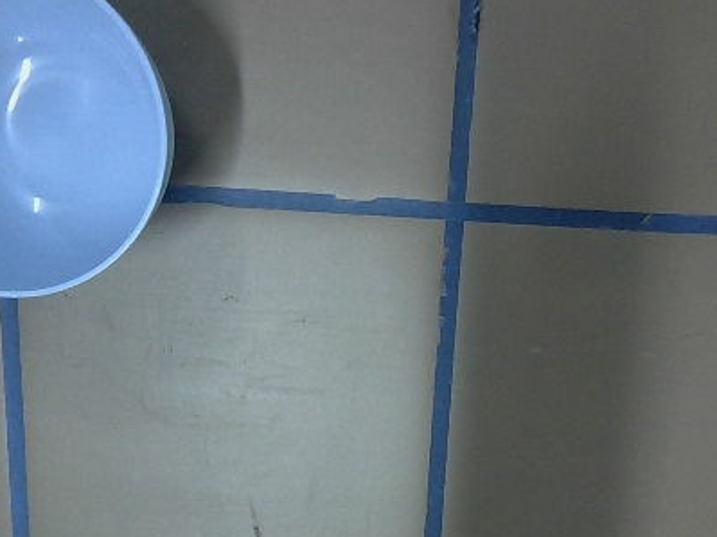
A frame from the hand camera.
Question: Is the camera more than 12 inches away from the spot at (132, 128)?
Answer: yep

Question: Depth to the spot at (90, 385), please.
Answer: 20.4 inches

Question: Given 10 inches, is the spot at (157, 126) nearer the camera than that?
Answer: nope

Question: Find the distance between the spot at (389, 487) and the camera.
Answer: 20.3 inches

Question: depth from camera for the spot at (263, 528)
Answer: 20.8 inches

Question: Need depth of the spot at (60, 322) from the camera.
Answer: 20.2 inches

